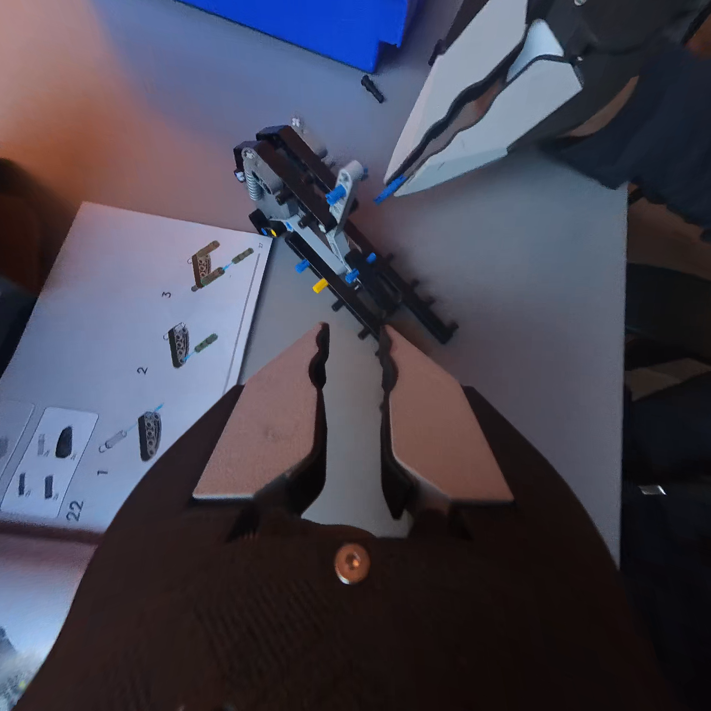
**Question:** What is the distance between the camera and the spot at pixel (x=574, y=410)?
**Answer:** approx. 20.4 cm

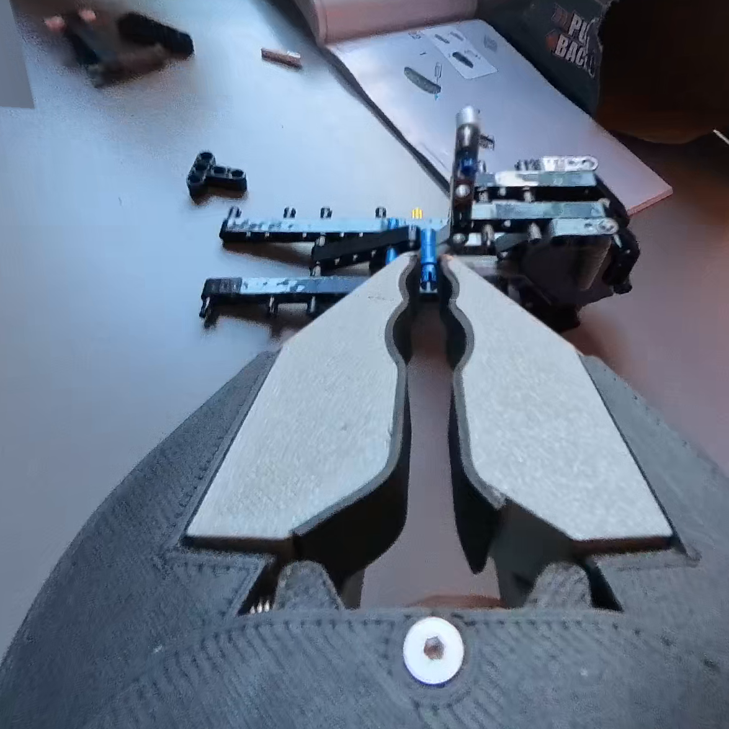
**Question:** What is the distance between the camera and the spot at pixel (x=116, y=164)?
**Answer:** approx. 23.6 cm

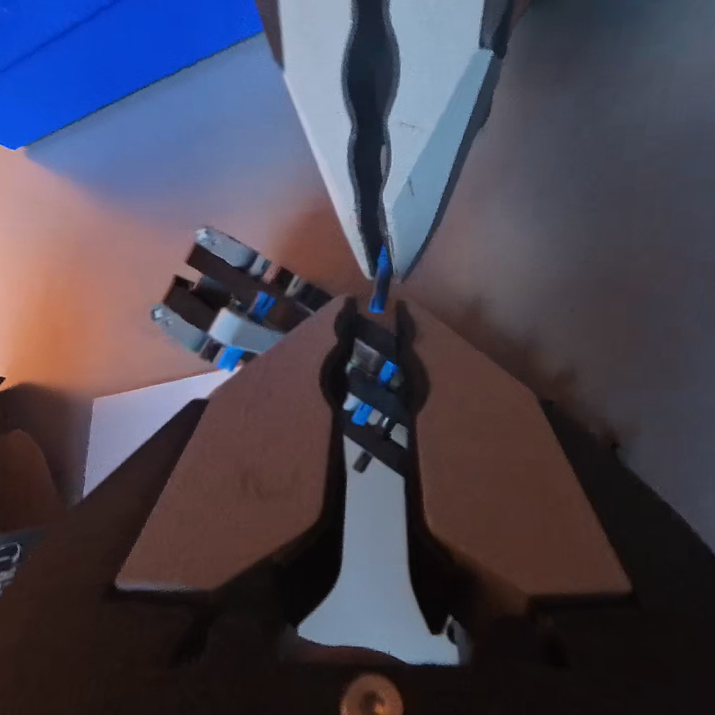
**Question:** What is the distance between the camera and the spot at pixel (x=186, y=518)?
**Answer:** approx. 7.4 cm

